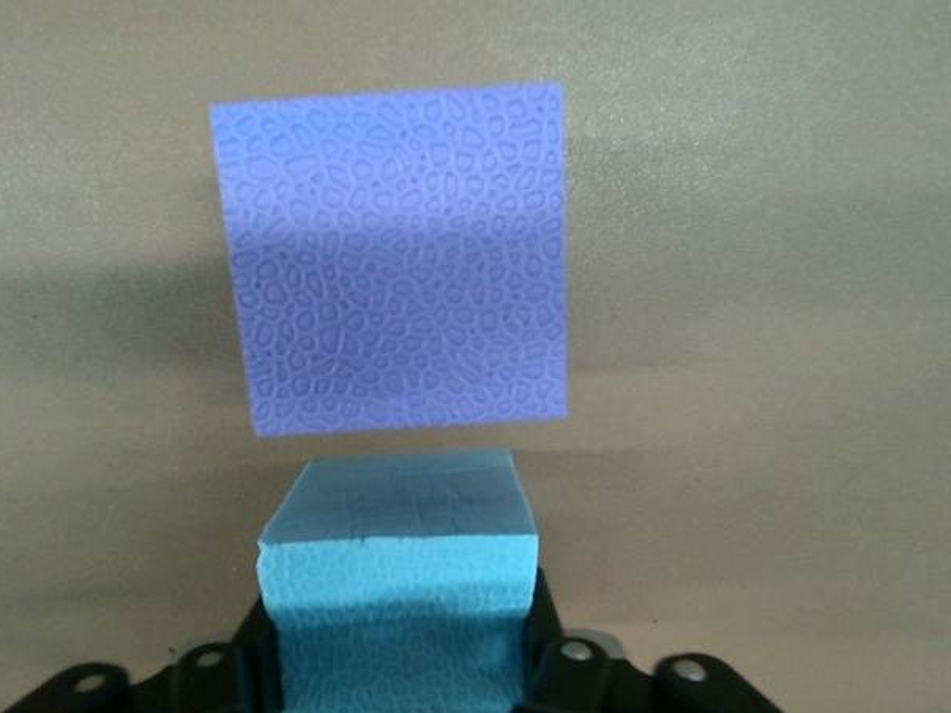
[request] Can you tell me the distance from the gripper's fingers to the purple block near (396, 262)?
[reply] The fingertips are 0.10m from the purple block near (396, 262).
